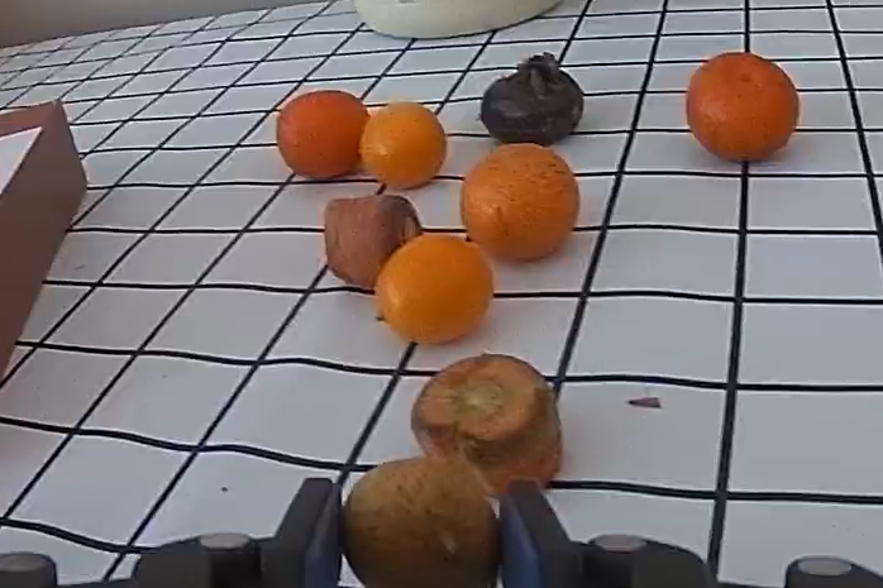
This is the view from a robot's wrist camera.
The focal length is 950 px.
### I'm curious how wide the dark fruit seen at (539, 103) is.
about 1.6 in

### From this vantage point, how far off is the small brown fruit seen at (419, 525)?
about 5.0 in

